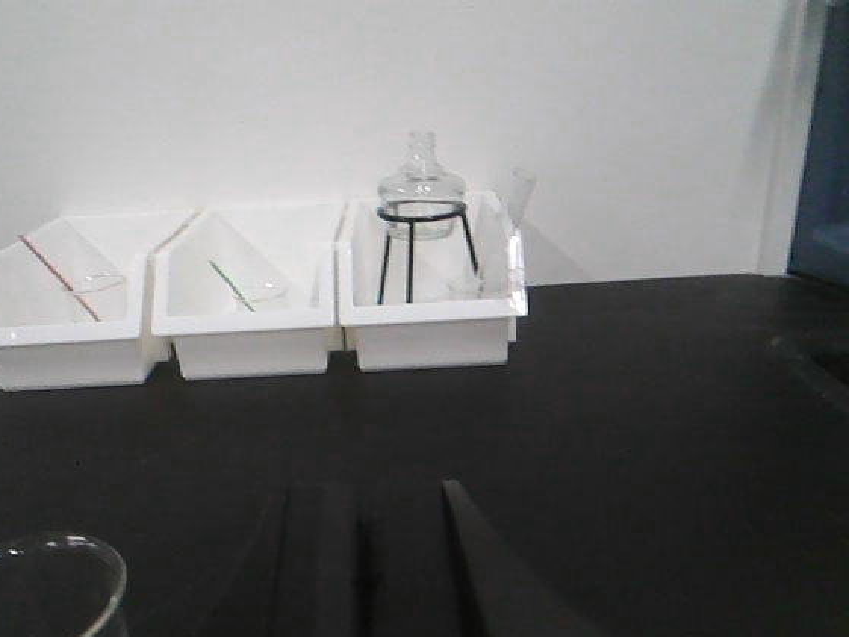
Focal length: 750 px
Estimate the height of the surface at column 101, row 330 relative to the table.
2.3 inches

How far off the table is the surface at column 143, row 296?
3.1 inches

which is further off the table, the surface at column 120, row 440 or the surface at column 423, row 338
the surface at column 423, row 338

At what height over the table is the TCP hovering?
7.7 inches

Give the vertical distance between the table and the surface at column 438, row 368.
0.0 inches

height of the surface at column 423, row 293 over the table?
2.1 inches

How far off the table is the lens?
10.5 inches

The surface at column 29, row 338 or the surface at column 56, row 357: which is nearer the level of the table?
the surface at column 56, row 357

